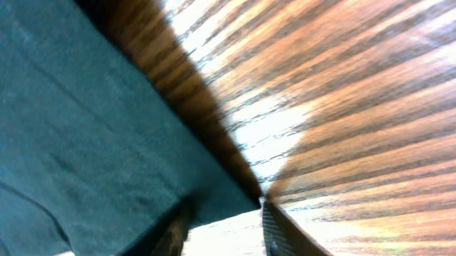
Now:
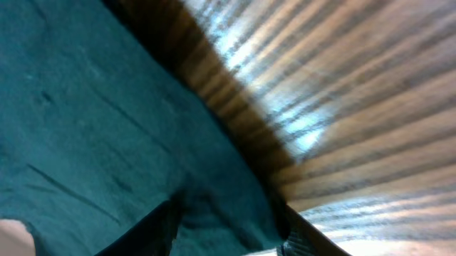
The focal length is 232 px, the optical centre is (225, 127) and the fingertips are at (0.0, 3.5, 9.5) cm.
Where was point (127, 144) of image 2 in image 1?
[66, 120]
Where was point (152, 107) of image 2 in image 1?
[93, 82]
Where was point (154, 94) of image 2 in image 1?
[96, 68]
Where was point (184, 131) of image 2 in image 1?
[130, 111]
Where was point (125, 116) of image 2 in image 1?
[63, 91]
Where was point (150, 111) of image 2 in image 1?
[92, 87]
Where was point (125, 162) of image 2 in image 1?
[66, 139]
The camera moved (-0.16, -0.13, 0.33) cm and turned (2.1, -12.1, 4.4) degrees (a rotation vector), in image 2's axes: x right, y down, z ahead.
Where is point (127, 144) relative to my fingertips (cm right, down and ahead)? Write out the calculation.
In image 1: (66, 120)
Lens distortion: small
Without the rotation = (66, 120) rotated by (-2.1, 12.1, -4.4) degrees = (130, 138)
Parallax in y = 138 - 144 = -6 px, too small to triangulate
Depth ≈ 9.5 cm
Right of the camera = (x - centre x) * depth / focal length = (127 - 225) * 9.5 / 232 = -4.0 cm
Down from the camera = (y - centre y) * depth / focal length = (144 - 127) * 9.5 / 232 = 0.7 cm
Offset = (right, down, depth) - fingertips = (-4.0, 0.7, 9.5) - (0.0, 3.5, 9.5) = (-4.0, -2.8, 0.0) cm
Would closing now pinch that exact spot? no
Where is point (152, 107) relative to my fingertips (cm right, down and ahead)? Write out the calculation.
In image 1: (93, 82)
Lens distortion: small
Without the rotation = (93, 82) rotated by (-2.1, 12.1, -4.4) degrees = (150, 102)
Parallax in y = 102 - 107 = -5 px, too small to triangulate
Depth ≈ 7.9 cm
Right of the camera = (x - centre x) * depth / focal length = (152 - 225) * 7.9 / 232 = -2.5 cm
Down from the camera = (y - centre y) * depth / focal length = (107 - 127) * 7.9 / 232 = -0.7 cm
Offset = (right, down, depth) - fingertips = (-2.5, -0.7, 7.9) - (0.0, 3.5, 9.5) = (-2.5, -4.2, -1.6) cm
Would closing now pinch that exact spot? no
